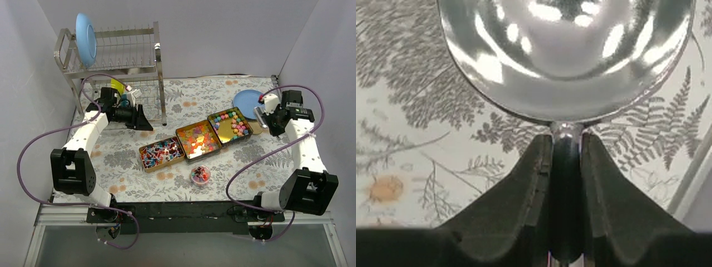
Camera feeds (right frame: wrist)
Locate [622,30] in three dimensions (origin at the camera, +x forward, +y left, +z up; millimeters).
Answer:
(123, -22, 26)

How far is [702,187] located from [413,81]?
0.721 feet

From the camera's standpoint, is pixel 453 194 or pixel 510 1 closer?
pixel 510 1

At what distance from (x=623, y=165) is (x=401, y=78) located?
0.16 metres

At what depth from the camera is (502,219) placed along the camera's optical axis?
0.09 m

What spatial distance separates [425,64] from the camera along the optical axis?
11.20 inches

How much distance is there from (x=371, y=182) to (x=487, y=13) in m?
0.21

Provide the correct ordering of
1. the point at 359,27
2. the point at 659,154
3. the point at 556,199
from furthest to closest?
the point at 659,154, the point at 359,27, the point at 556,199

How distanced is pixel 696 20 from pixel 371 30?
192 mm

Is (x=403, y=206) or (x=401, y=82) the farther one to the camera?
(x=403, y=206)

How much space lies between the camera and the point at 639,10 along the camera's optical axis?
0.12 m

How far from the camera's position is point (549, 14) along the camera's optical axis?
0.12 metres

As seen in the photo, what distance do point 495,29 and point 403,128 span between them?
188 mm

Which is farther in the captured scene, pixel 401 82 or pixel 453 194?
pixel 453 194

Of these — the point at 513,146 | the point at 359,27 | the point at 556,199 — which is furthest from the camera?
the point at 513,146

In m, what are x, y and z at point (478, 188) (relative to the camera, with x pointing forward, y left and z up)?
(0.331, 0.035, -0.035)

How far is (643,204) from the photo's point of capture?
0.303ft

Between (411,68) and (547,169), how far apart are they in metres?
0.19

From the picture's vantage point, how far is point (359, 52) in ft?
0.90

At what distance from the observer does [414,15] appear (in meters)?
0.27

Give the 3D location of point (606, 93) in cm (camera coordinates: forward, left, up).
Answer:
(12.5, -1.9, 1.0)

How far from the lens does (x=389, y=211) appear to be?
1.077 feet

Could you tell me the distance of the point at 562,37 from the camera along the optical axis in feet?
0.41
